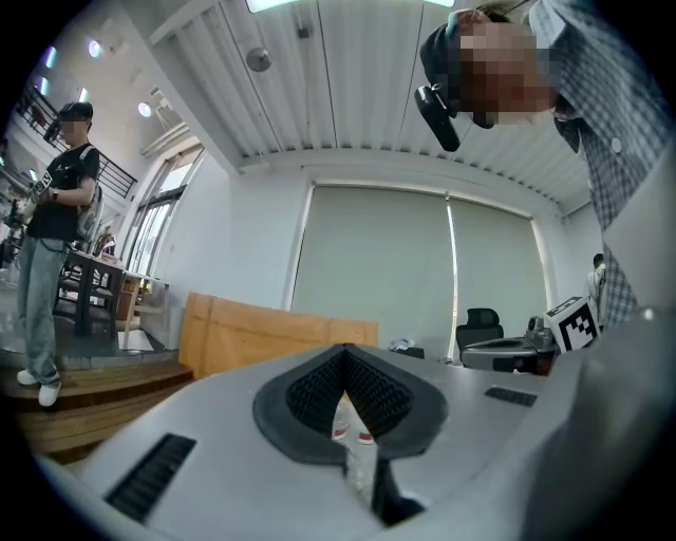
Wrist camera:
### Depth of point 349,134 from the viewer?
149.2 centimeters.

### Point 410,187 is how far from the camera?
174.6 centimeters.

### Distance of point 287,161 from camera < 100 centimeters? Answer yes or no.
No.

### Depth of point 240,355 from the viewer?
120.0 centimeters.

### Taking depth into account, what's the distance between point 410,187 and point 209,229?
254.5 centimeters.

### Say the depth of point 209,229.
166.0 centimeters.

